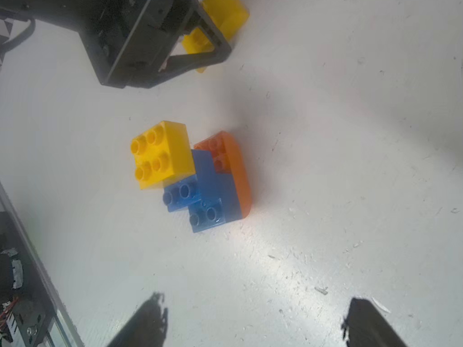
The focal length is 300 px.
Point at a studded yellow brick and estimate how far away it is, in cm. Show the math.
Location: (159, 147)
Opposite edges: (134, 160), (190, 148)
Size in the image = √((190 − 134)² + (160 − 148)²) = 57 px
Physical size ≈ 3.5 cm
Distance from the camera = focal length × physical size ÷ size in the image = 300 × 3.5 ÷ 57 = 18.4 cm
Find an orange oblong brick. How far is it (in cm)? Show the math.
Location: (223, 147)
Opposite edges: (210, 137), (251, 195)
Size in the image = √((251 − 210)² + (195 − 137)²) = 71 px
Physical size ≈ 5.0 cm
Distance from the camera = focal length × physical size ÷ size in the image = 300 × 5.0 ÷ 71 = 21.1 cm
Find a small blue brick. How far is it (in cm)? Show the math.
Location: (214, 211)
Opposite edges: (189, 208), (237, 194)
Size in the image = √((237 − 189)² + (208 − 194)²) = 50 px
Physical size ≈ 3.3 cm
Distance from the camera = focal length × physical size ÷ size in the image = 300 × 3.3 ÷ 50 = 19.8 cm
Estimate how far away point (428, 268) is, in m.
0.159
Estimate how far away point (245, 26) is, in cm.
23.4
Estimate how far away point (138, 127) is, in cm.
29.8
